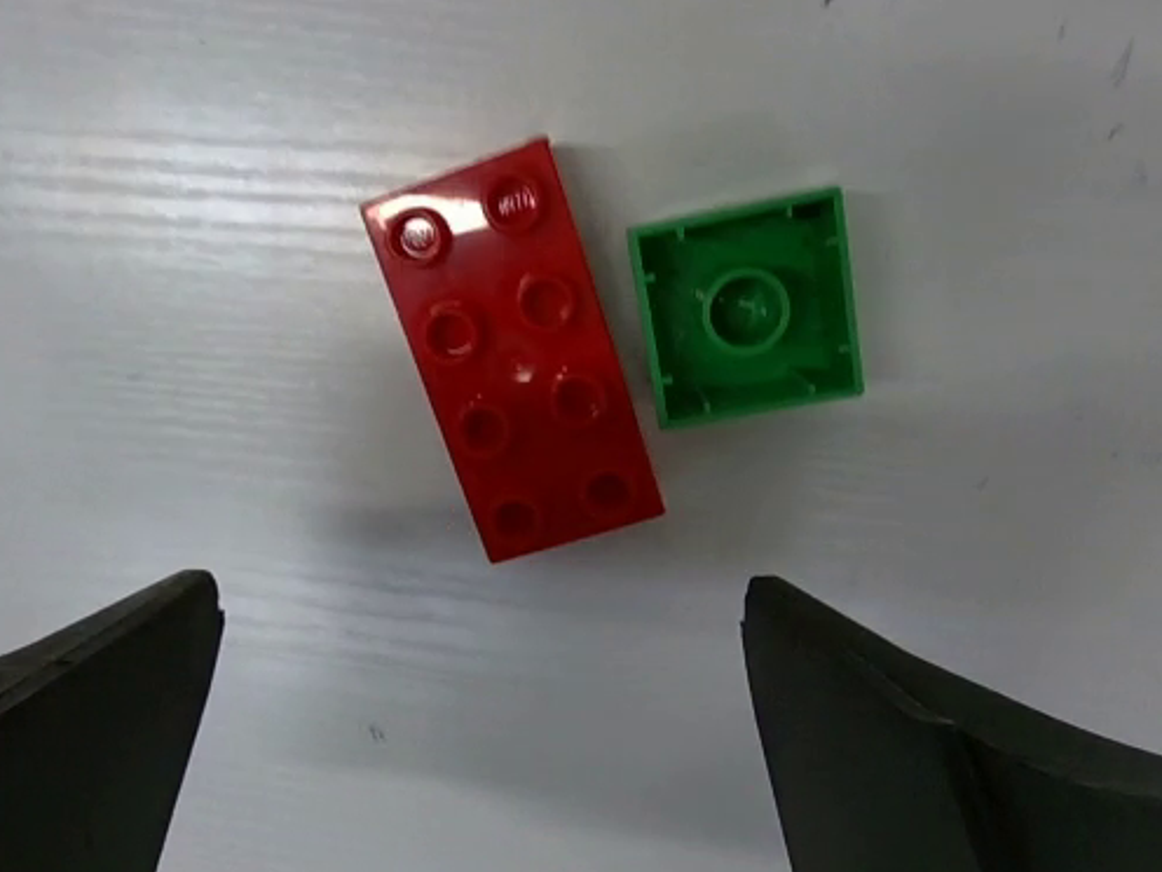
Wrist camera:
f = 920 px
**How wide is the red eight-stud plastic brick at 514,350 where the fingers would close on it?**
Approximately 3.1 centimetres

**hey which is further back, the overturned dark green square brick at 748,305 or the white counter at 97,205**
The white counter

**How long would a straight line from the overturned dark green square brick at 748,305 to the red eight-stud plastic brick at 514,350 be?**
Approximately 3.8 centimetres

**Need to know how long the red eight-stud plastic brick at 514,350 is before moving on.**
Approximately 6.2 centimetres

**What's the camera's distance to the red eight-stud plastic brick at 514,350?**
Approximately 14.7 centimetres

